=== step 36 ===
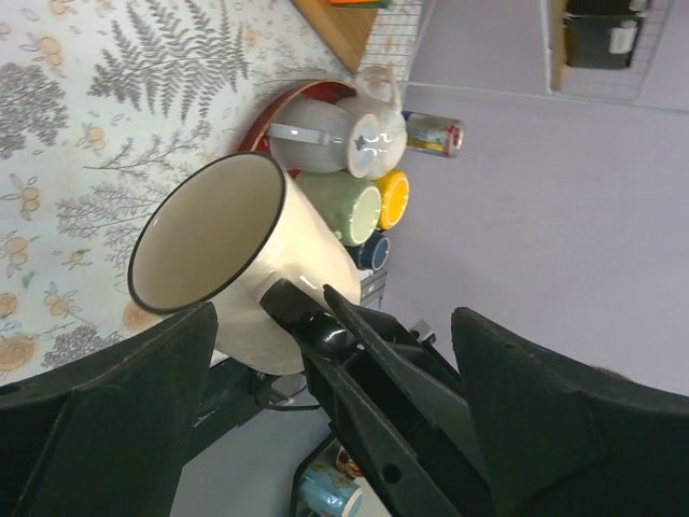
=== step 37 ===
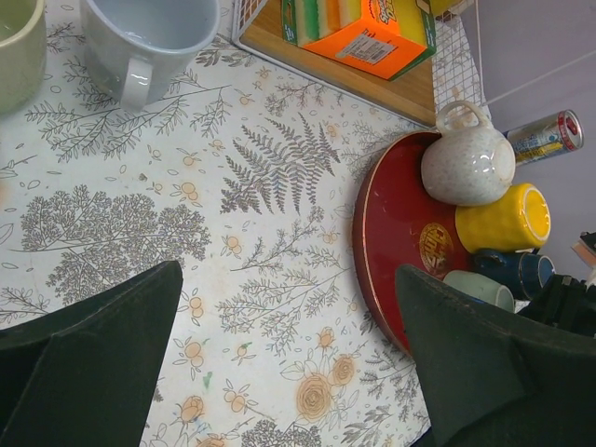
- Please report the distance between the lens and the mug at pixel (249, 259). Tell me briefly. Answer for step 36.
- About 159 millimeters.
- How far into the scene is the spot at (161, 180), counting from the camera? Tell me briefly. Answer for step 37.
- The depth is 298 millimeters.
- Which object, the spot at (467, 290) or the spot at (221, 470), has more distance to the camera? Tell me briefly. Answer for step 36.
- The spot at (467, 290) is the more distant one.
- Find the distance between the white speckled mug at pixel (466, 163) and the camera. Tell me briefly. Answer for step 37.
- The camera is 412 millimeters from the white speckled mug at pixel (466, 163).
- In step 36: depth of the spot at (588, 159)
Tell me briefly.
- Close to 620 millimeters.
